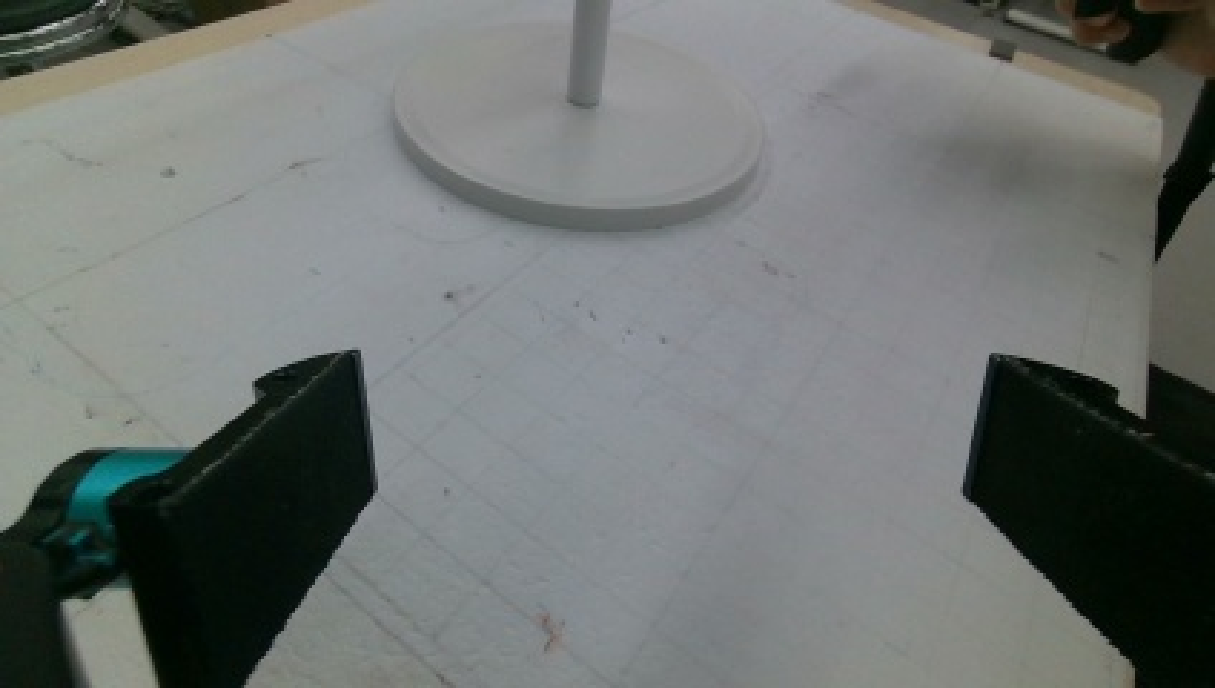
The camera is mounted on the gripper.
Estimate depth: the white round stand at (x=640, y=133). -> 13.4 inches
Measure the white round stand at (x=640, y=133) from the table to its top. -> 0.9 inches
